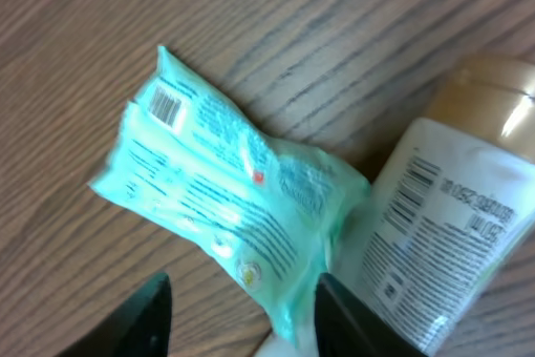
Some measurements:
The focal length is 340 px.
Does the TCP fall short of the gold cap at 507,100 after 1cm along its heading? Answer yes or no.
=> Yes.
Are the gripper and the gold cap at 507,100 aligned to within 4cm? Answer yes or no.
=> No.
